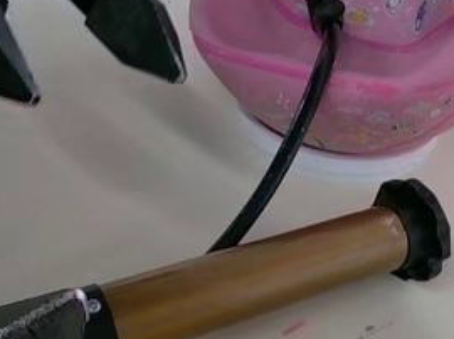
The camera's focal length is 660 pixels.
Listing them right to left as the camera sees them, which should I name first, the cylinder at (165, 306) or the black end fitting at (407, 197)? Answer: the black end fitting
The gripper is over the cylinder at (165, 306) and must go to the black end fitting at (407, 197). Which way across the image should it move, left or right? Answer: right
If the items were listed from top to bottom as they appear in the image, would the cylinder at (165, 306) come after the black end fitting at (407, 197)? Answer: yes
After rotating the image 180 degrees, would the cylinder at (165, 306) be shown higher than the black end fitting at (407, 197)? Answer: yes
